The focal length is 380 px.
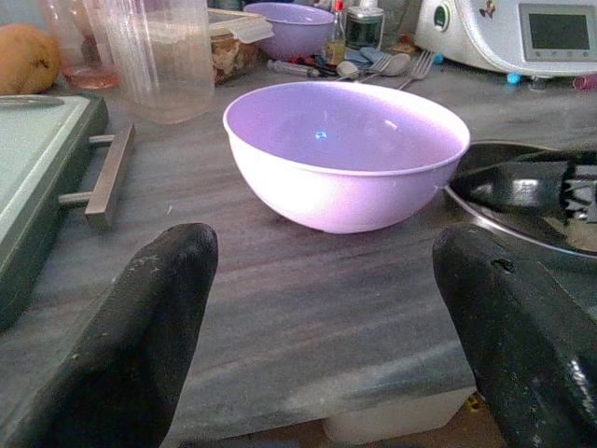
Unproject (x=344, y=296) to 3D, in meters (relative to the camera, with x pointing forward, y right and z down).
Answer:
(0.188, 0.022, 0.036)

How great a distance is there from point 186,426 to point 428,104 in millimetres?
226

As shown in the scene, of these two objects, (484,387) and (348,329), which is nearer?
(484,387)

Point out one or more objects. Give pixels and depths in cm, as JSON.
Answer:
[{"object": "lilac bowl", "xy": [346, 149], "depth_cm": 27.4}]

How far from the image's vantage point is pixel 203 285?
0.091 meters

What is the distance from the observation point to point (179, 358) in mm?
75

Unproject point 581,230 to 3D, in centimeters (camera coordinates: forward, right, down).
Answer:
(20.2, 15.1, 0.4)

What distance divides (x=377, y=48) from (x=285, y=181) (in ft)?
1.836

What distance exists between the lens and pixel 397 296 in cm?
18.9

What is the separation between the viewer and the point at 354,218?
0.621 feet

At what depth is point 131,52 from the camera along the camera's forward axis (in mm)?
322

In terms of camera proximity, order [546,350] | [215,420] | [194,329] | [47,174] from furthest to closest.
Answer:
1. [47,174]
2. [215,420]
3. [194,329]
4. [546,350]

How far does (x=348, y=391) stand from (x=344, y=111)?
7.63 inches

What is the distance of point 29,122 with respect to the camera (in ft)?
0.979

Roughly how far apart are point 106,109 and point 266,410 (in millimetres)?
332

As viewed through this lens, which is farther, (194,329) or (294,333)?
(294,333)

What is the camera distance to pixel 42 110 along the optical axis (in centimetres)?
32.0

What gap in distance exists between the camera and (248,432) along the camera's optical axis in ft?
0.467
